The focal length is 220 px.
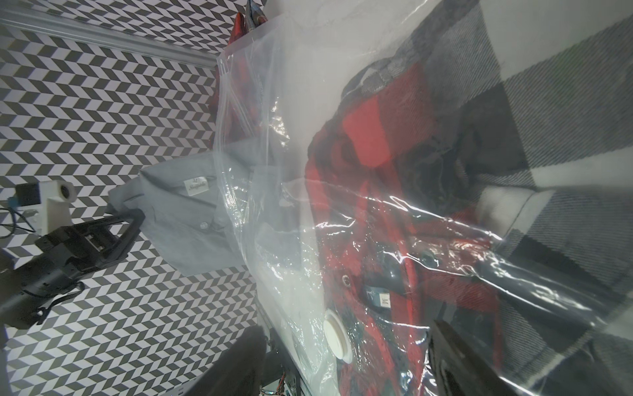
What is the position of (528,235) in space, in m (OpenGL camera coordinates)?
(0.104, -0.015, -0.111)

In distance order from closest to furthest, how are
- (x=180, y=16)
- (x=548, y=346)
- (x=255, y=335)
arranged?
(x=255, y=335)
(x=548, y=346)
(x=180, y=16)

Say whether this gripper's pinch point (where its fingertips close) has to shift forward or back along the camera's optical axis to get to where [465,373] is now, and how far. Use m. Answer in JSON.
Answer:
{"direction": "back", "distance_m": 0.030}

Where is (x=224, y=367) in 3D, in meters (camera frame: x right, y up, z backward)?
(-0.030, -0.047, -0.067)

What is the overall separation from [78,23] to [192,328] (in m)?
0.817

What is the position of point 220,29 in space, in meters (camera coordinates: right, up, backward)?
(-0.256, 0.408, -0.558)

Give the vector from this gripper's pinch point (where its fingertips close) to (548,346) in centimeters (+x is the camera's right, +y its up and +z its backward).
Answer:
(10.6, -1.5, -1.4)

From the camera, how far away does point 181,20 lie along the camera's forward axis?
519 millimetres

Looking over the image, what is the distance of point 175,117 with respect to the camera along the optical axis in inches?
25.26

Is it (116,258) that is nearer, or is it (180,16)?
(116,258)

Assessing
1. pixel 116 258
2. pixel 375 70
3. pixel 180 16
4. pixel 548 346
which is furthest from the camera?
pixel 180 16

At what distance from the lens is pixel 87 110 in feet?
1.755

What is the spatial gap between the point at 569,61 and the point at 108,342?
3.180 ft

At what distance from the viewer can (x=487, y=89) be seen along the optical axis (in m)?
0.121

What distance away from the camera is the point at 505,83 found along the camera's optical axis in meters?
0.115

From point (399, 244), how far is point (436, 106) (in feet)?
0.281

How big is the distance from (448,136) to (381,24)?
0.401ft

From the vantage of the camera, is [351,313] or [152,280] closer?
[351,313]

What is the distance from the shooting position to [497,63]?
0.386 ft

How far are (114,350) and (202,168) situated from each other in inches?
24.61

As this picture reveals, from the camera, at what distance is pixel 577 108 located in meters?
0.096

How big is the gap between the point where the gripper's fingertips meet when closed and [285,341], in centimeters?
49.1

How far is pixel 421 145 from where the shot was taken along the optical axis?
143 mm

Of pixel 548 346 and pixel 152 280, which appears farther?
pixel 152 280

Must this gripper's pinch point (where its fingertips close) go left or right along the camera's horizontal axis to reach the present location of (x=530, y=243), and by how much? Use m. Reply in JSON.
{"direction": "right", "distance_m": 0.100}

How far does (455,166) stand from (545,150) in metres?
0.038

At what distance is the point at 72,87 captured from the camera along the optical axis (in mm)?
516
